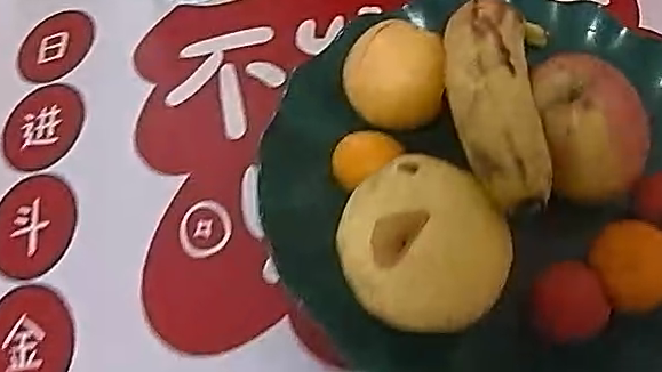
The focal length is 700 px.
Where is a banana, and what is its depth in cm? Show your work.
Location: (484, 40)
Opposite edges: (452, 112), (532, 97)
Size in pixels = sqrt((532 - 452)^2 + (112 - 97)^2) = 81 px
Real size: about 3.2 cm
Distance from the camera = focal length * real size / size in pixels = 700 * 3.2 / 81 = 27.7 cm
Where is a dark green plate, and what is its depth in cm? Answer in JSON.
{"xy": [496, 365], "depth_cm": 28.4}
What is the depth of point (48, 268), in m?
0.316
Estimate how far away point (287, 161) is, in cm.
31.8
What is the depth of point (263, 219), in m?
0.298
